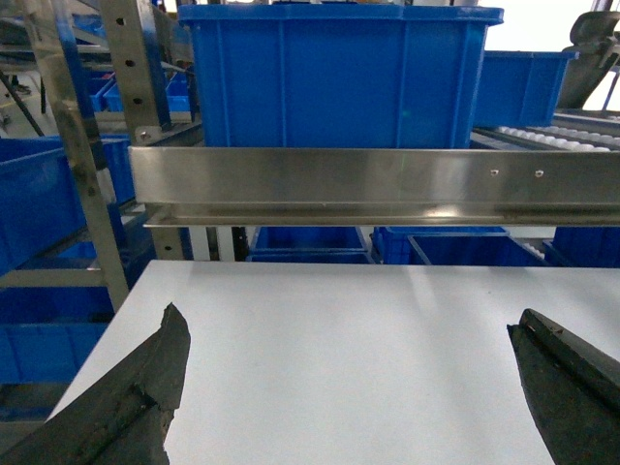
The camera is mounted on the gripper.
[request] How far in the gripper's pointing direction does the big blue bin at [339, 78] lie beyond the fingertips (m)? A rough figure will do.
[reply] 0.41 meters
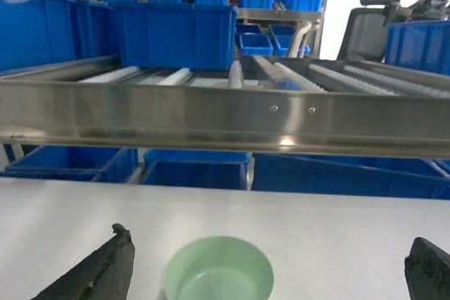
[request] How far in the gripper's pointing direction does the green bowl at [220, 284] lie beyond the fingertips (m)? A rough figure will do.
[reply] 0.20 meters
